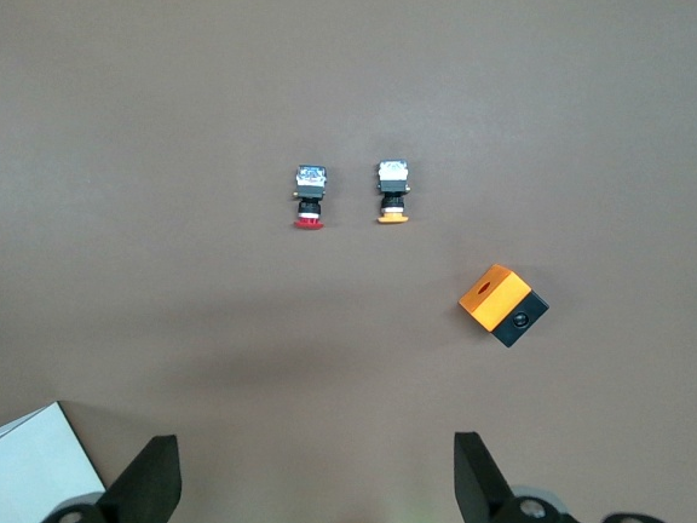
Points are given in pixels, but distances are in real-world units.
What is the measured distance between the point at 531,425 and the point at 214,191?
21.53 inches

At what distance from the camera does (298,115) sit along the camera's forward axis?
606 millimetres

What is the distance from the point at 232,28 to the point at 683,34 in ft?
1.843

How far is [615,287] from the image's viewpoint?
629 millimetres

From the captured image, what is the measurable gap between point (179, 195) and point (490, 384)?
49.8cm

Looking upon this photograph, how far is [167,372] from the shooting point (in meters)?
0.656

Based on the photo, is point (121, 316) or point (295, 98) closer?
point (295, 98)

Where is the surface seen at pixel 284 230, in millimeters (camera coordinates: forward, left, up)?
(627, 85, 41)

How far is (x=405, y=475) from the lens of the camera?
67.2cm

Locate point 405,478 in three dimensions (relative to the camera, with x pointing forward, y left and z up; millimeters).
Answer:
(673, -84, -317)

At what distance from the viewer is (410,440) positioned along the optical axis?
66.4cm

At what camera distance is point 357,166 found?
0.614m

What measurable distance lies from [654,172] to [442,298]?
31.9cm

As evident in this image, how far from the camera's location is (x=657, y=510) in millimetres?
672

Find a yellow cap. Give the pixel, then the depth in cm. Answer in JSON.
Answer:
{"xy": [393, 194], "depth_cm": 59.4}

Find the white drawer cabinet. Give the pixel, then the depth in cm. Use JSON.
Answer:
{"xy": [17, 476], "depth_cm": 54.7}

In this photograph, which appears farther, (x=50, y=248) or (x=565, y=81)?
(x=50, y=248)

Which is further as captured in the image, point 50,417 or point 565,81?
point 50,417

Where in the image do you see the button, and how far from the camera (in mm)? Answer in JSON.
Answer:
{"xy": [309, 196], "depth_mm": 594}

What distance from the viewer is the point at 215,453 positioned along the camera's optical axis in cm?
67.2
